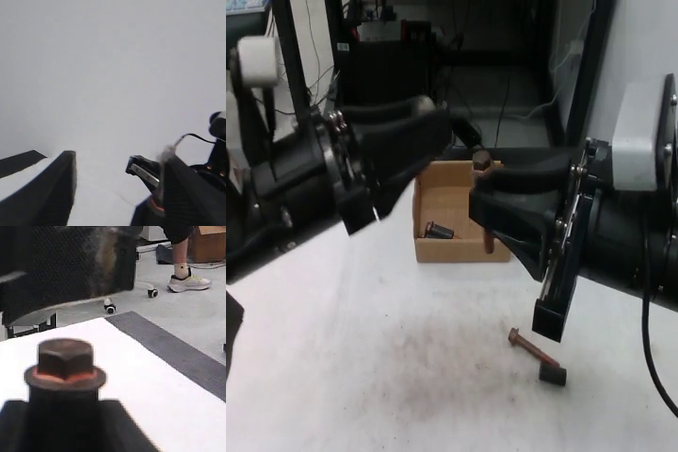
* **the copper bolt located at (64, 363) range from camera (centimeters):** 11
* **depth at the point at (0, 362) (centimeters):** 71
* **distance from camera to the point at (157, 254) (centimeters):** 326
